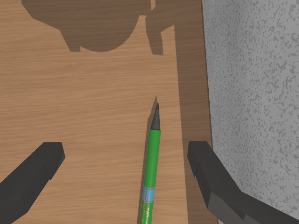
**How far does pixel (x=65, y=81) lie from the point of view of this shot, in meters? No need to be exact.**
~0.15 m

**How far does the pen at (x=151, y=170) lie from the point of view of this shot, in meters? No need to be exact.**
~0.14 m

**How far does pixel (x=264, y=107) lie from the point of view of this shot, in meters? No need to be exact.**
~0.12 m

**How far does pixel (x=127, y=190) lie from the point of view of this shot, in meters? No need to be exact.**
~0.15 m

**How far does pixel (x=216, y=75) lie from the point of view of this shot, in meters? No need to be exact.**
~0.21 m

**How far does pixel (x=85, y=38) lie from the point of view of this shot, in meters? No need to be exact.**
~0.15 m

